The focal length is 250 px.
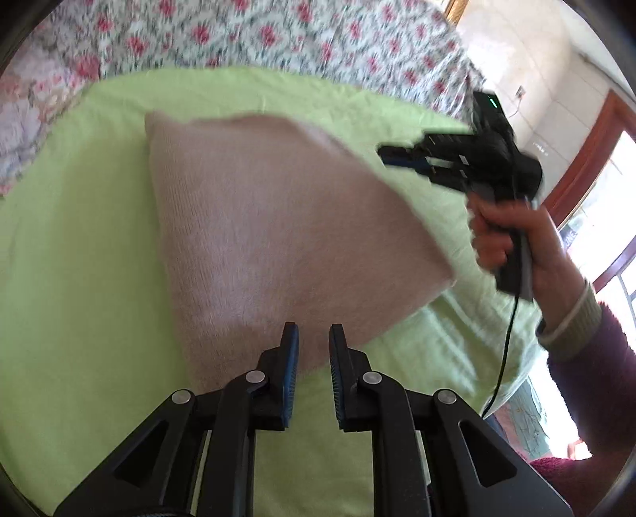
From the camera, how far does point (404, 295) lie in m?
0.176

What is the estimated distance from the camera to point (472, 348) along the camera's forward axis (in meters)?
0.207

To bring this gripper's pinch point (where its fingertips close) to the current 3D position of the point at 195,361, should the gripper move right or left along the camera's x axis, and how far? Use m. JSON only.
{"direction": "left", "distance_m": 0.062}

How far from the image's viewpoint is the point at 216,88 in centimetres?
33.5

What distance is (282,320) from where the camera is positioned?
13.9cm

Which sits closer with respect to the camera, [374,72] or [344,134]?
[344,134]

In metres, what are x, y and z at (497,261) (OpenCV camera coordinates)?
(0.160, -0.006, 0.169)

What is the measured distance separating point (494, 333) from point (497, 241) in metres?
0.127

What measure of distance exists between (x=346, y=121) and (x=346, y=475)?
53.5 cm

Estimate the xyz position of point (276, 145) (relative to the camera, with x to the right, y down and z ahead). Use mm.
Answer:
(-36, -117, 214)

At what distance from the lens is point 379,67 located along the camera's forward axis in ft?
1.575

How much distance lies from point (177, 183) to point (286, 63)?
47.1 centimetres

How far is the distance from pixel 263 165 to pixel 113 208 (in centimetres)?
15.4

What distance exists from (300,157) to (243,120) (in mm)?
105

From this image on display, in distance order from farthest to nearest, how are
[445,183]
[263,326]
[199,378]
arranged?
[445,183]
[263,326]
[199,378]

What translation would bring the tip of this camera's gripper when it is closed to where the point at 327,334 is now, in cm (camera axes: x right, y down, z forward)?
(0.9, 0.6, 1.6)

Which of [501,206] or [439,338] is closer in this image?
[501,206]

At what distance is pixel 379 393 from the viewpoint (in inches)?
2.64

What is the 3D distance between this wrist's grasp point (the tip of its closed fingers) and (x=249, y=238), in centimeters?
7.2

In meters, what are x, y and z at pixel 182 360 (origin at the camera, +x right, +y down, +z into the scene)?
(-0.081, 0.058, 0.129)

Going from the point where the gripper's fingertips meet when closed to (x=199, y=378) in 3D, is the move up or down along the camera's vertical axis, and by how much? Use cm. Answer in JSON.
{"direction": "down", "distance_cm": 2.3}

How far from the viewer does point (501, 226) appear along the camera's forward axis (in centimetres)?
16.5

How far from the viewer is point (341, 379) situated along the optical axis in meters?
0.078

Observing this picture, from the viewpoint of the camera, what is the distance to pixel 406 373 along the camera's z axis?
173 mm

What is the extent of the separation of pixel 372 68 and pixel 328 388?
27.72 inches

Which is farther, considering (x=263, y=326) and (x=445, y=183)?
(x=445, y=183)

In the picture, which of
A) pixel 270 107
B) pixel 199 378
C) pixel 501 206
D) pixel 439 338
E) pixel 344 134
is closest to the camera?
pixel 199 378
